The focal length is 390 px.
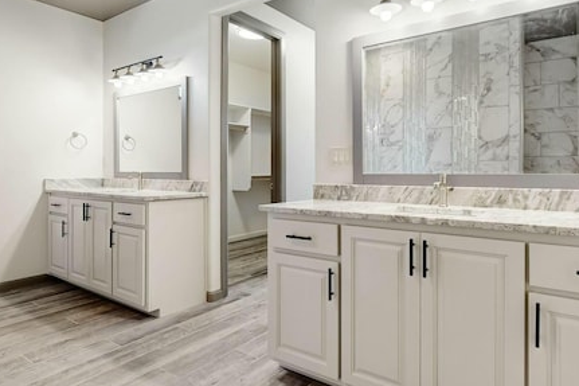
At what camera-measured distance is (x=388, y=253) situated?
5.64ft

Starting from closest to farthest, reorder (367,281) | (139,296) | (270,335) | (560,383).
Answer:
(560,383), (367,281), (270,335), (139,296)

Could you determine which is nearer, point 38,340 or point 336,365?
point 336,365

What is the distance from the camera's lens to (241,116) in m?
5.49

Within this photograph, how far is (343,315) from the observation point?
73.3 inches

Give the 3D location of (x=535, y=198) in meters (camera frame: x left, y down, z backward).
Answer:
(-1.11, 0.02, -1.84)

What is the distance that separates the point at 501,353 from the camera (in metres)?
1.48

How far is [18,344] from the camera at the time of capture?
2418 mm

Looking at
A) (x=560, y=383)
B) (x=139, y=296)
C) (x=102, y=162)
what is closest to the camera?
(x=560, y=383)

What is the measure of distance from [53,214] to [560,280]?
3868mm

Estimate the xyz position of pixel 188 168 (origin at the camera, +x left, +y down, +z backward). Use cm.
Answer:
(88, -22, -335)

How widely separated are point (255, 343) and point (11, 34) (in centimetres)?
341

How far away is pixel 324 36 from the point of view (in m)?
2.45

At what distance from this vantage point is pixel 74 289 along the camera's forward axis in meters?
3.57

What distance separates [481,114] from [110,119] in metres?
3.53

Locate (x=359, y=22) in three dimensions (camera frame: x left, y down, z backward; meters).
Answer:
(-0.42, -1.03, -2.32)

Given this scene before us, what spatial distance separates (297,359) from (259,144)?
411 cm

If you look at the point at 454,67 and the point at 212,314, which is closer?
the point at 454,67

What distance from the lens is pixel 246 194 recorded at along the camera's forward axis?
5.83 metres

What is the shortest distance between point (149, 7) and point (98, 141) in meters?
1.51

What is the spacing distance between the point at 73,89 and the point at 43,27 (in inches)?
24.3

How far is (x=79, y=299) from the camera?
3296 millimetres

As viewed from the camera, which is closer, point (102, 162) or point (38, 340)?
point (38, 340)
